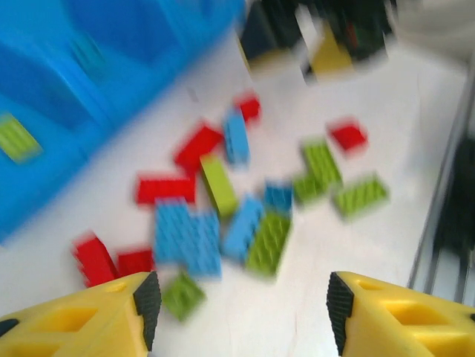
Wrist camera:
Turning the photo 90 degrees so its left edge becomes the bottom, would the small green square brick located at (182,297) be below or above the gripper?
=> below
Should a hand pushing the small green square brick located at (182,297) toward the gripper rest on its right side, camera's view?
=> no
If you convert top-origin pixel y to y-up coordinates using y' = height - y, which has the smaller y', the blue brick located at (245,224) or the small green square brick located at (182,297)?
=> the small green square brick
